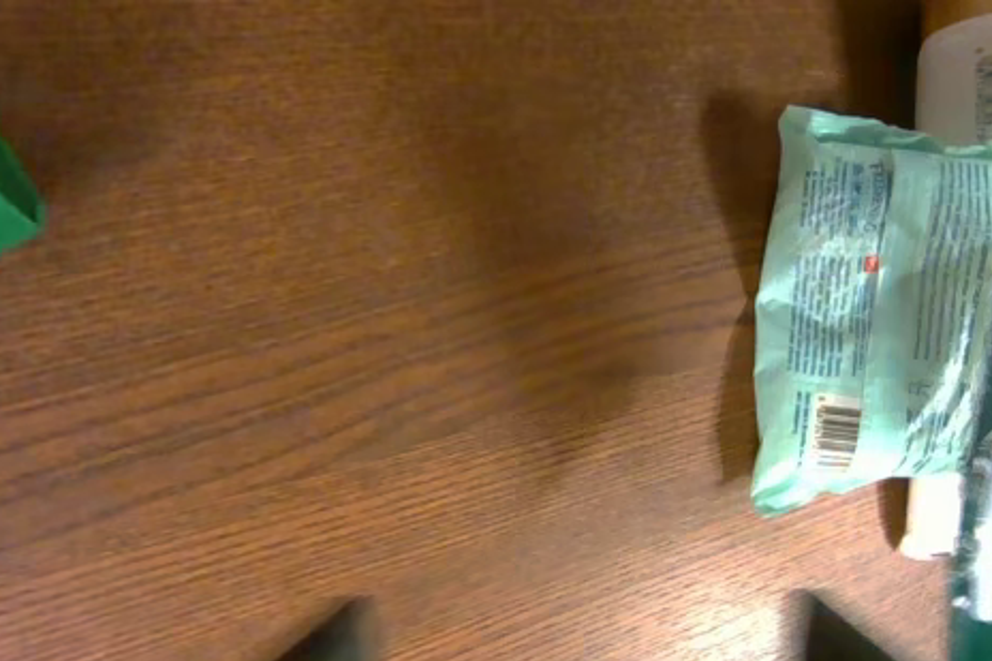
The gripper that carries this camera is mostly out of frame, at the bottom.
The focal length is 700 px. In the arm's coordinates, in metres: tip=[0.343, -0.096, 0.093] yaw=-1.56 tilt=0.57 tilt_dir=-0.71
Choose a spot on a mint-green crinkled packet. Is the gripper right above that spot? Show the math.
Mint-green crinkled packet: pixel (875, 298)
Going straight down, the gripper lands at: (436, 493)
Offset right in the image ≈ 0.130 m
Offset up in the image ≈ 0.057 m
Image right, in the arm's axes = (cos(yaw), sin(yaw)) = (cos(-1.56), sin(-1.56)) = (0.011, -1.000)
Image up, in the arm's axes = (-sin(yaw), cos(yaw)) = (1.000, 0.011)
Move = offset right * image right + offset up * image up = 0.130 * (0.011, -1.000) + 0.057 * (1.000, 0.011) = (0.058, -0.129) m
Target = tip + move = (0.343, -0.096) + (0.058, -0.129) = (0.401, -0.225) m
Distance to move = sqrt(0.058^2 + (-0.129)^2) = 0.141 m
Lined up (within 0.02 m)? 0.141 >= 0.02, so no
